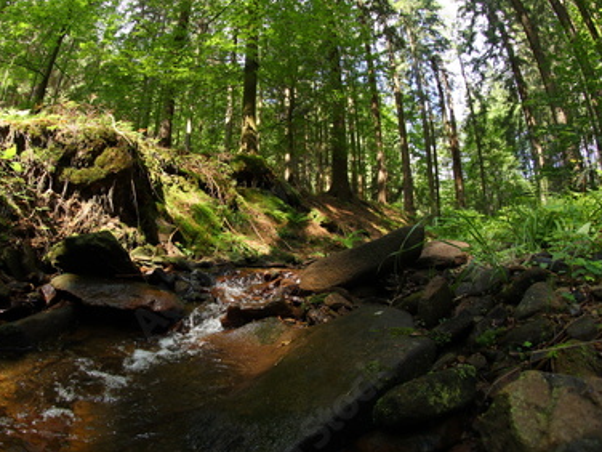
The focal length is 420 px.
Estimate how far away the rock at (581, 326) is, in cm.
258.3
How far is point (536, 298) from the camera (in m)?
2.97
